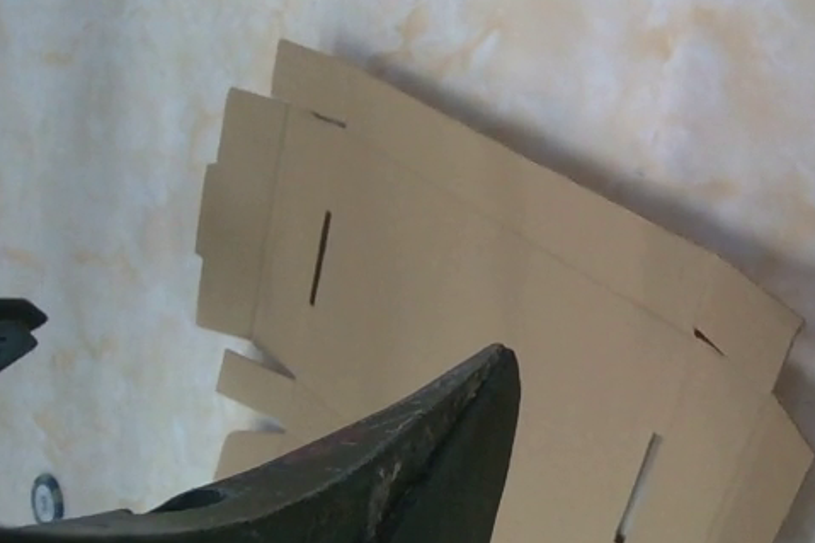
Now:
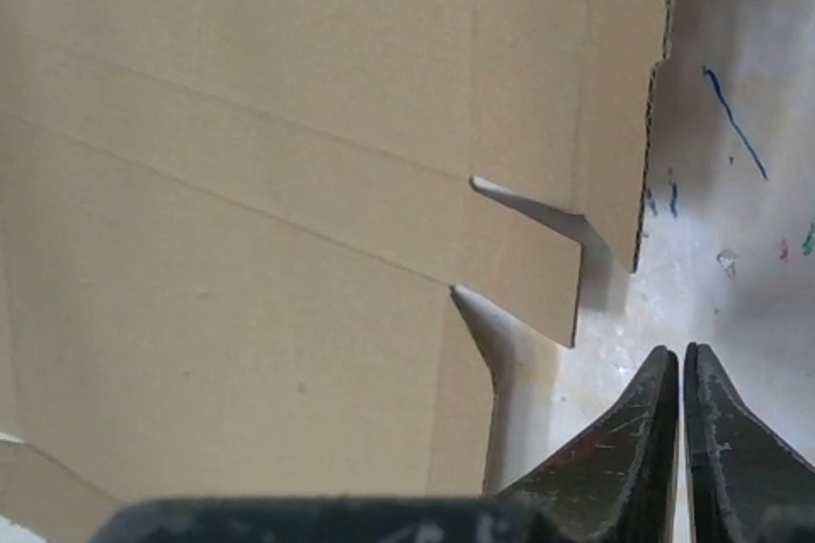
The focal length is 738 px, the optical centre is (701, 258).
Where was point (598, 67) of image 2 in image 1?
out of view
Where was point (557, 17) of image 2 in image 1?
out of view
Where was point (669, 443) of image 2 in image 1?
on the gripper
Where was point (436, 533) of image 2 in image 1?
on the gripper
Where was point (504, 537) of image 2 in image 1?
on the gripper
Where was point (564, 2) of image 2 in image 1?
out of view
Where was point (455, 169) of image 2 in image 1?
out of view
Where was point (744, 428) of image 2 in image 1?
on the gripper
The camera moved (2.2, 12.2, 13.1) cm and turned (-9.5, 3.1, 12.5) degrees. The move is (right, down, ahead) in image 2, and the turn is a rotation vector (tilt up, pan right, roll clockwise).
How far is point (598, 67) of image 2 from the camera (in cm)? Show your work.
Match in image 1: out of view, so can't triangulate
Depth ≈ 14.7 cm
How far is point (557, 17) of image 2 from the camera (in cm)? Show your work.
Match in image 1: out of view, so can't triangulate
Depth ≈ 14.9 cm
